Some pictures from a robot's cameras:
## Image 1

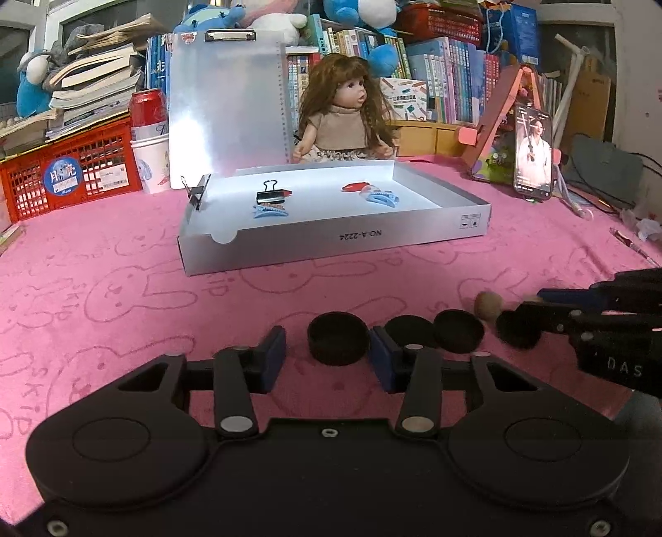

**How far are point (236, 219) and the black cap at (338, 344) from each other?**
Around 0.219 metres

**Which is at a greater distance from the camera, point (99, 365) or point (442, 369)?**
Point (99, 365)

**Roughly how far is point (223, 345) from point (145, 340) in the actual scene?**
Around 0.055 metres

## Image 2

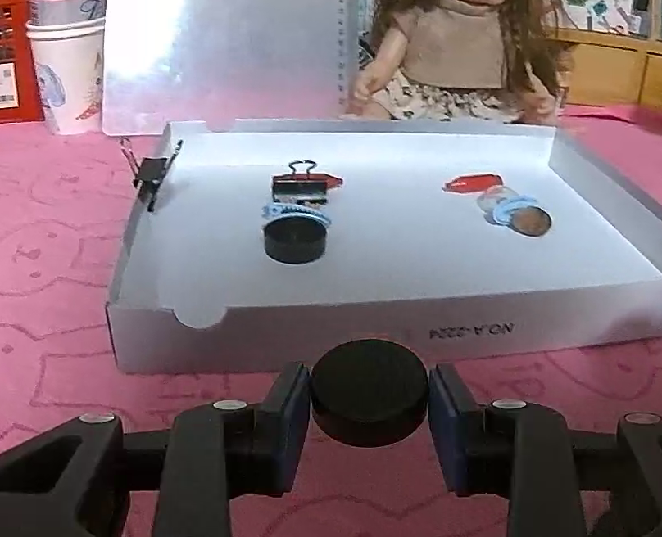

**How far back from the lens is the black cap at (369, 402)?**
Around 0.129 metres

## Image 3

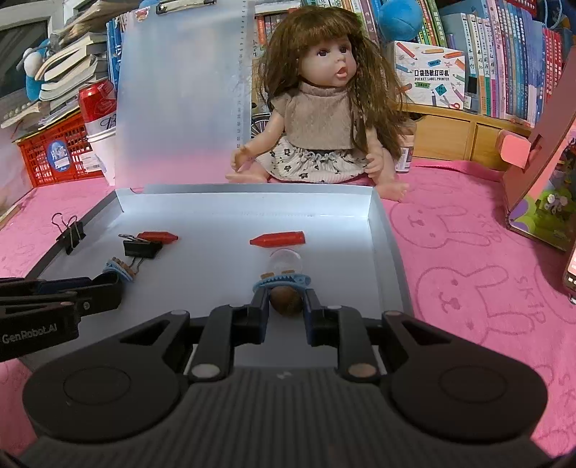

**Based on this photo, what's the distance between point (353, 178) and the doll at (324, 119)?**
Around 0.084 metres

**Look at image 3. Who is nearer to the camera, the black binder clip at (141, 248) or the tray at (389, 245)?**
The tray

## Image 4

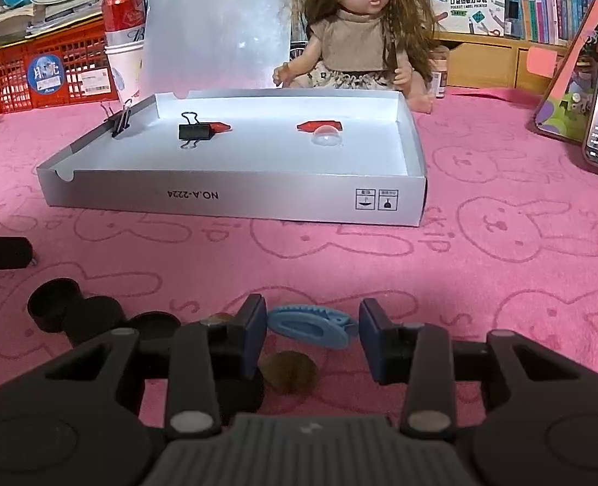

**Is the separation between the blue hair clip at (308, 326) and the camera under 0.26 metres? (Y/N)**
Y

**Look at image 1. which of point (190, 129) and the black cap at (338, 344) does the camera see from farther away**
Point (190, 129)

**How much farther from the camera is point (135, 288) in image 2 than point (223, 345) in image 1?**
0.096 metres

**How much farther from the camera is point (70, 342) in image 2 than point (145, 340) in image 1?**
0.092 metres

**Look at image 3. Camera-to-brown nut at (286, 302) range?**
Around 0.155 metres

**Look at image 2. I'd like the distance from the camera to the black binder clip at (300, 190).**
Around 0.374 metres

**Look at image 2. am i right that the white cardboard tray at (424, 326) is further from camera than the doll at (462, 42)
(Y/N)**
N

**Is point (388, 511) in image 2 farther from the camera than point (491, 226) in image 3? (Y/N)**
N

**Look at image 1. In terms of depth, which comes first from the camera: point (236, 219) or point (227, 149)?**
Point (236, 219)

